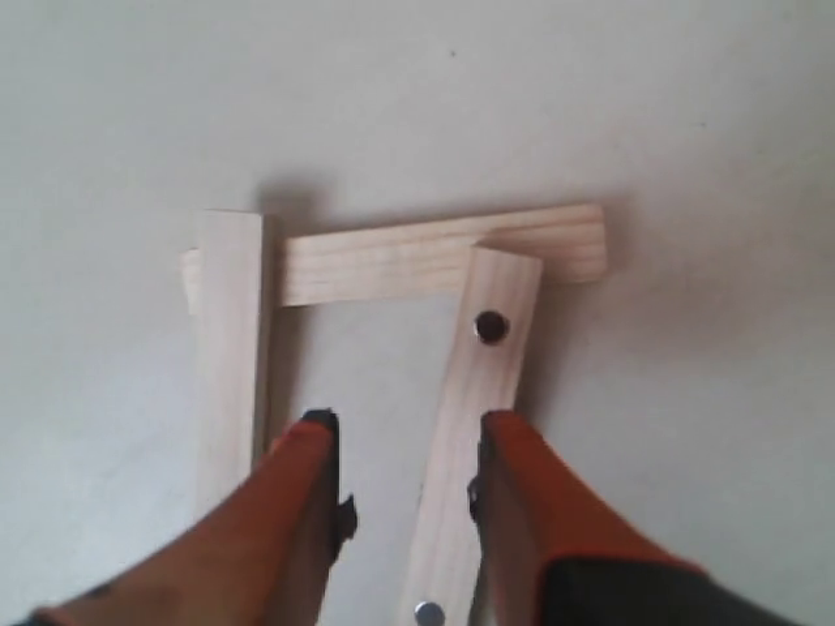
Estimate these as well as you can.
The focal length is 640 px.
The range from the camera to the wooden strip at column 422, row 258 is 15.4 centimetres.
